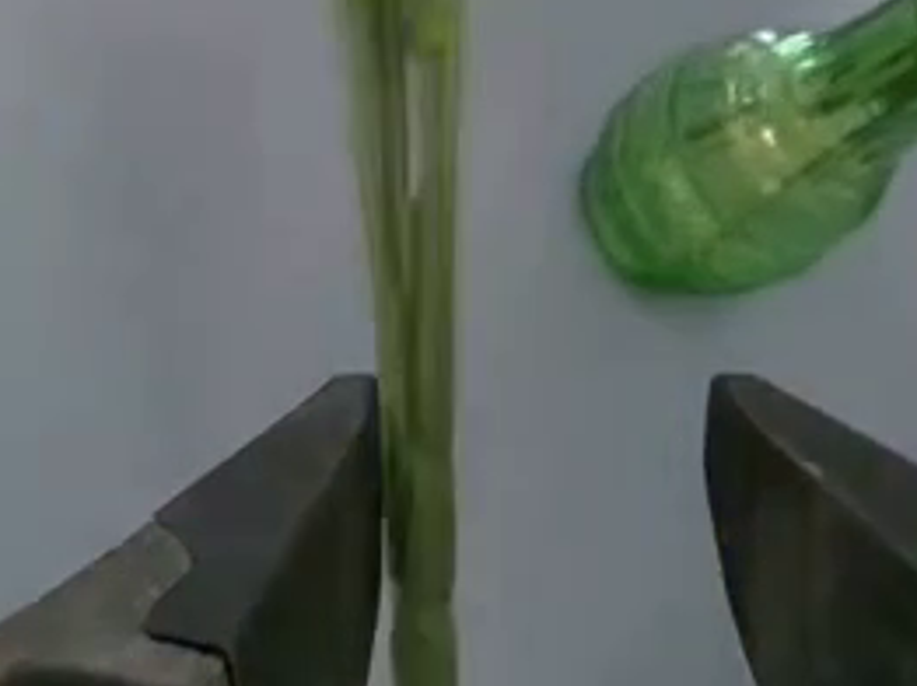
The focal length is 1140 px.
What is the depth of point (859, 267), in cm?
41.8
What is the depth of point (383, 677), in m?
0.27
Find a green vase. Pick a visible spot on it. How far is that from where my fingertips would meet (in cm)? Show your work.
Where the fingertips would meet: at (547, 432), depth ~ 11.0 cm
Green vase: at (754, 141), depth ~ 30.2 cm
Forward = object depth - fingertip depth = 30.2 - 11.0 = 19.2 cm
Right of the fingertips ~ 7.3 cm
Down from the fingertips ~ -4.4 cm
Total distance = sqrt(forward**2 + right**2 + down**2) = sqrt(19.2**2 + 7.3**2 + (-4.4)**2) = 21.0 cm
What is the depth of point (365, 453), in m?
0.09
